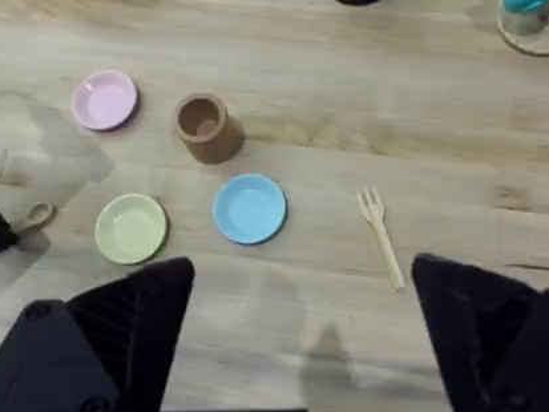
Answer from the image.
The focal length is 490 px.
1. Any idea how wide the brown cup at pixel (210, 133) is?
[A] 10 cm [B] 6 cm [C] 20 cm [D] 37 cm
[B]
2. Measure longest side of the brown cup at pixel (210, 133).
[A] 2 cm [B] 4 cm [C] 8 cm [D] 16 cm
[C]
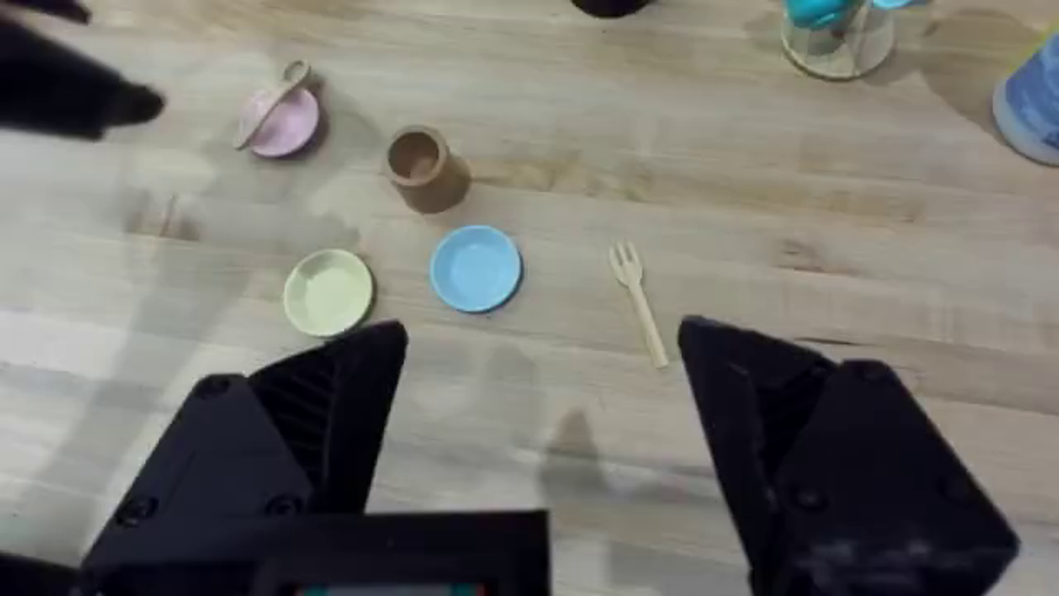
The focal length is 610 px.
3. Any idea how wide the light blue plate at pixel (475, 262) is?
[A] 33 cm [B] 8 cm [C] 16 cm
[B]
